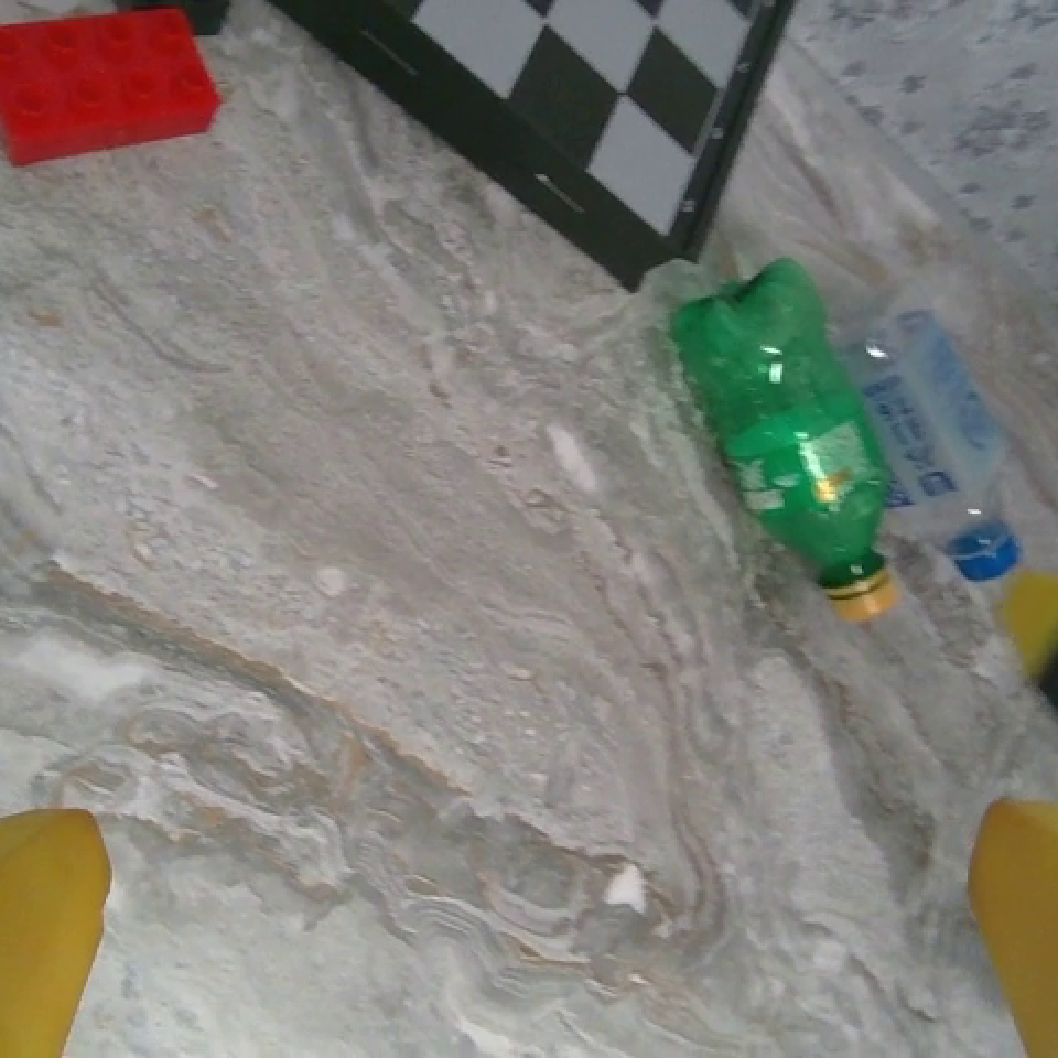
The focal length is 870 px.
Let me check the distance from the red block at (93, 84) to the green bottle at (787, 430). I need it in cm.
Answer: 27.3
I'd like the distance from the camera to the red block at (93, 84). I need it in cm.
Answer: 25.5
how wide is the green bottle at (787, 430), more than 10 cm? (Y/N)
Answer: N
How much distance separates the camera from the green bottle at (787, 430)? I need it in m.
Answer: 0.355
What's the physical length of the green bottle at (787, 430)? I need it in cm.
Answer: 15.2
